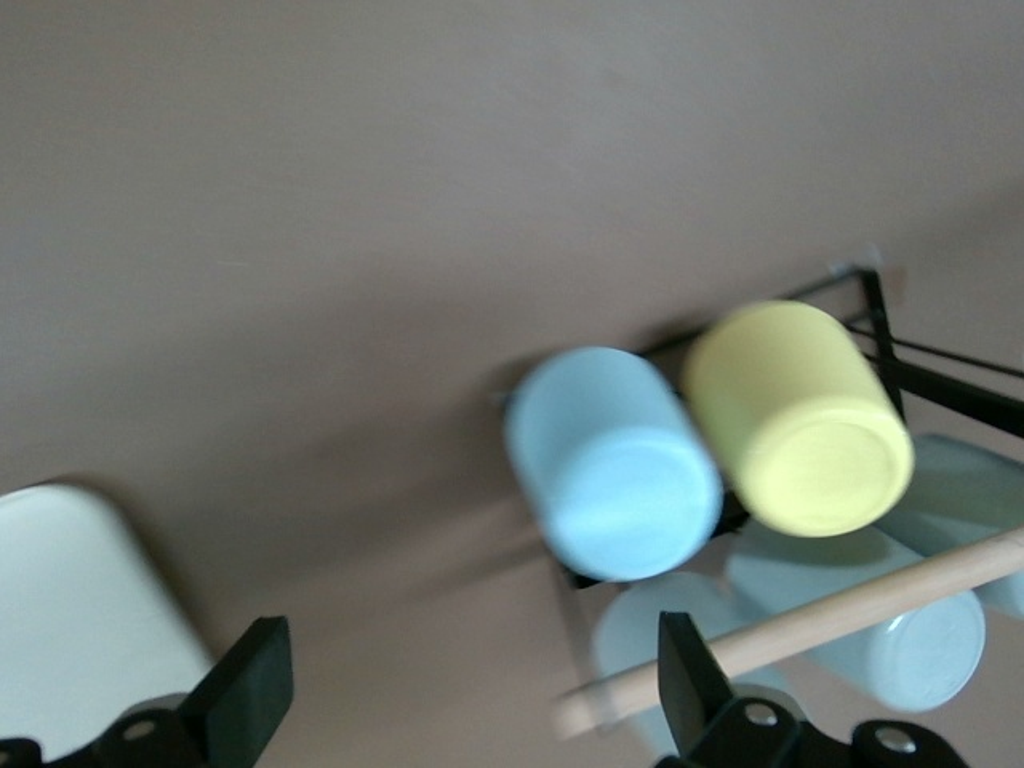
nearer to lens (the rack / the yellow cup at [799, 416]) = yellow cup
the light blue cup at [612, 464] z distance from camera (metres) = 0.224
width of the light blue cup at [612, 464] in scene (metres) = 0.070
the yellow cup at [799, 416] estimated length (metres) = 0.097
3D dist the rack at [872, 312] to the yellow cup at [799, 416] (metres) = 0.211
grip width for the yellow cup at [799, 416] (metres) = 0.064
